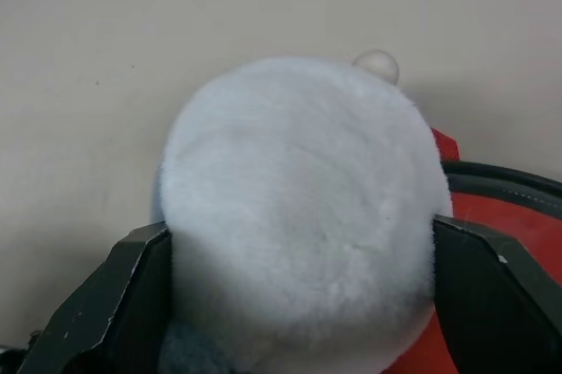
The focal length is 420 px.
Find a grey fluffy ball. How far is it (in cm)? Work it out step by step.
Location: (302, 207)
Edges: (173, 243), (433, 243)
Size in pixels = 433 − 173 = 260 px
True size ≈ 5.5 cm
Distance = focal length × true size / size in pixels = 420 × 5.5 / 260 = 8.9 cm
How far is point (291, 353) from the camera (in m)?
0.079
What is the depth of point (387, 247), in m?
0.083
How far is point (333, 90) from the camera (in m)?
0.093
